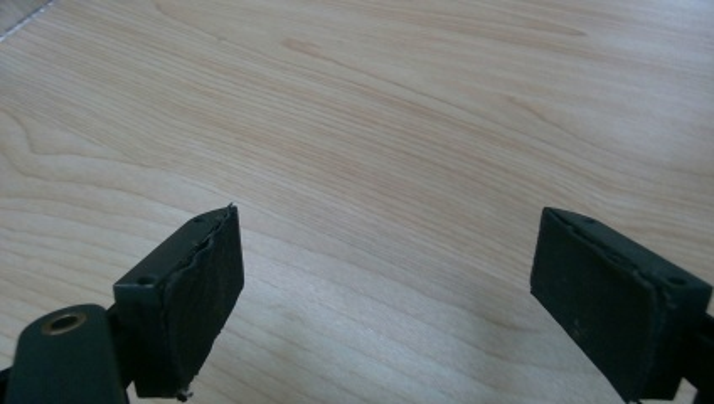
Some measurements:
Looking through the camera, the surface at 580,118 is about 6 inches away.
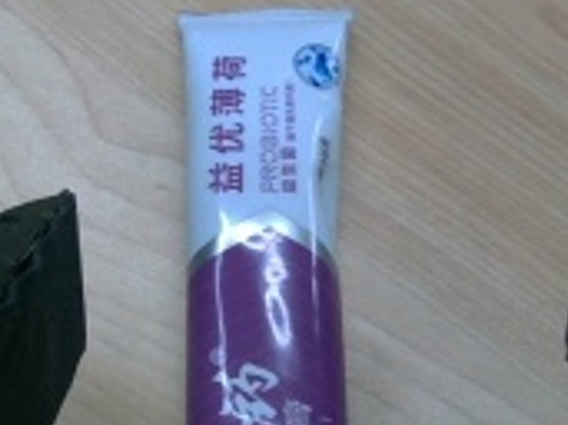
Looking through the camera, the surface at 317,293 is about 6 inches away.
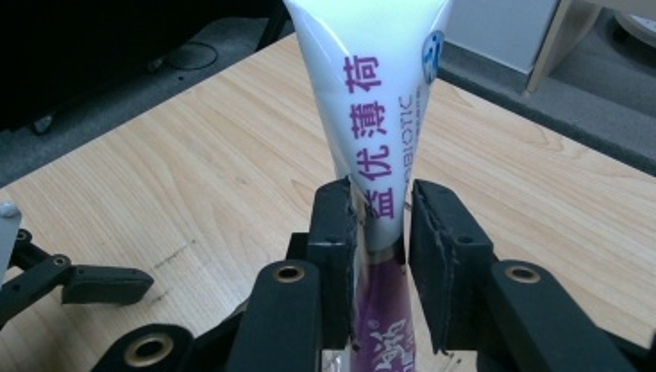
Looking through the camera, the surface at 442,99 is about 14 inches away.
